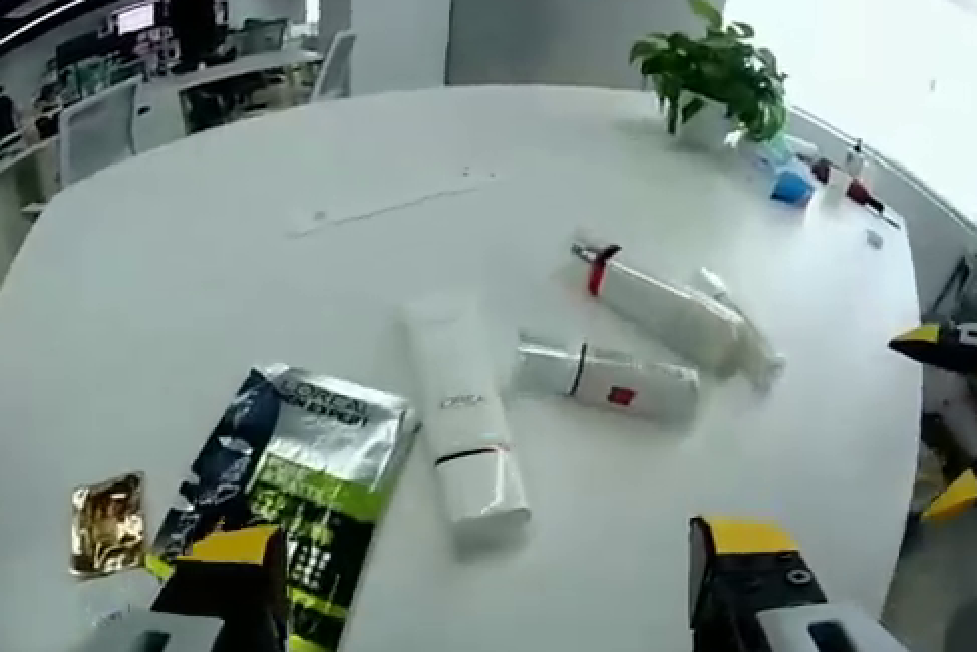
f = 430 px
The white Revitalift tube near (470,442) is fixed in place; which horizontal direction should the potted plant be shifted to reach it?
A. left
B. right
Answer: A.
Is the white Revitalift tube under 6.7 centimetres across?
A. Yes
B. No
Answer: A.
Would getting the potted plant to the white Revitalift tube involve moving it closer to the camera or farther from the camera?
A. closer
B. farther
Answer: A.
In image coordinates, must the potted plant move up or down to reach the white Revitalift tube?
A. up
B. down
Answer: B.
